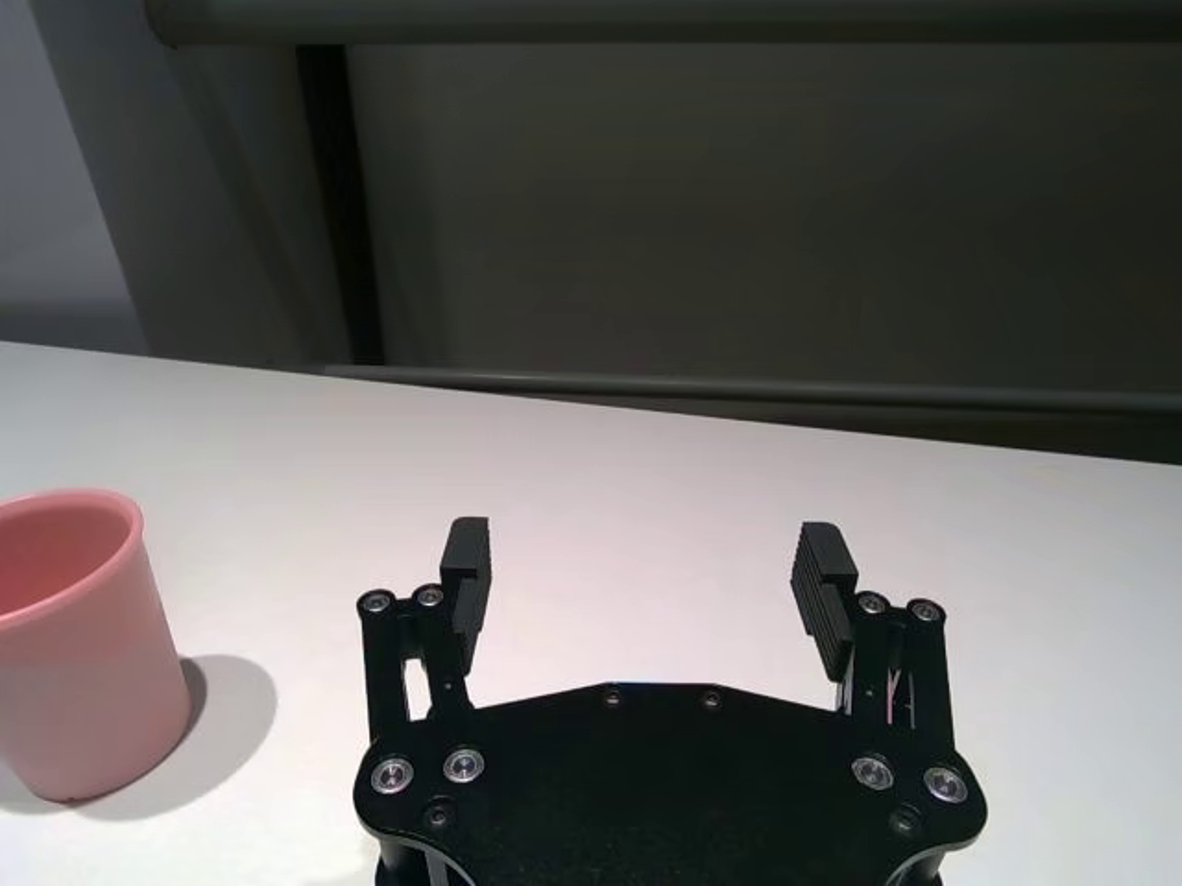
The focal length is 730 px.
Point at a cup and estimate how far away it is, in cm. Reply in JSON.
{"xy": [71, 637], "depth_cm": 20.5}
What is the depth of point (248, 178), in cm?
74.2
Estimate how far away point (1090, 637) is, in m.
0.301
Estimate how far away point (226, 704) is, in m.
0.271
